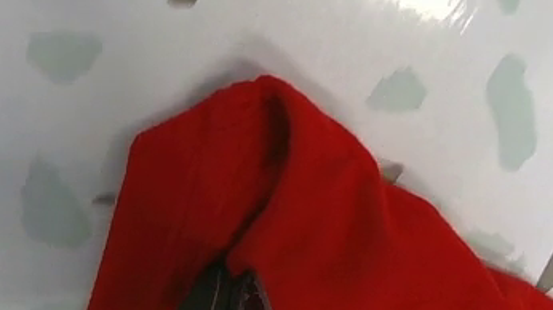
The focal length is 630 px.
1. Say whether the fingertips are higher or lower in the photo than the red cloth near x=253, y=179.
Lower
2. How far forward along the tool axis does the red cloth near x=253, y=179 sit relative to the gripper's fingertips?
Approx. 11 millimeters
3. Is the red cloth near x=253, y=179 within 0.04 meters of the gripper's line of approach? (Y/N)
Y
